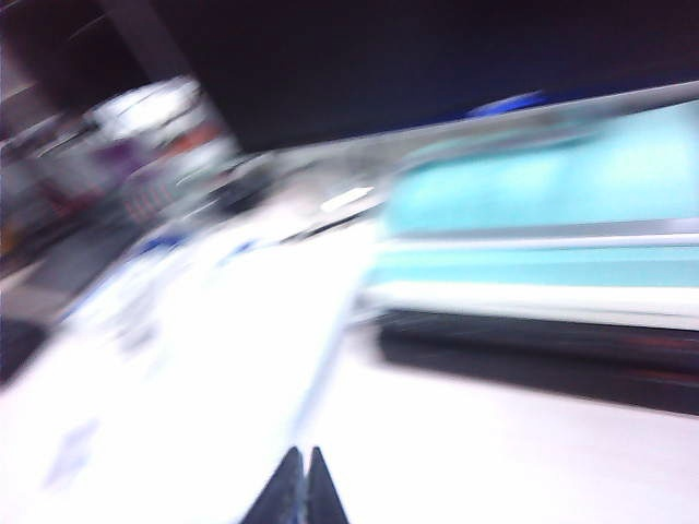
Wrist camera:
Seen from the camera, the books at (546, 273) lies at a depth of 351 millimetres.
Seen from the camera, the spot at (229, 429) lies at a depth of 466 millimetres.
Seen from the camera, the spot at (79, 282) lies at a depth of 802 millimetres.
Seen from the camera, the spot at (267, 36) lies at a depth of 366 millimetres.
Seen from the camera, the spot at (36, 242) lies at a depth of 998 millimetres.
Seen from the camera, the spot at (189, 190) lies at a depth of 837 millimetres.
